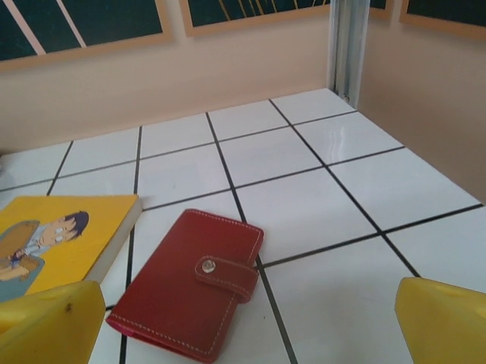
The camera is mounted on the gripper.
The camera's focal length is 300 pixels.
Q: Range to the red snap wallet located at (189, 277)? Answer in inches.
A: 8.1
Q: Compute the lateral displacement of the red snap wallet located at (189, 277) from the center of the fingertips. Answer in inches. Positive means right.
A: -1.5
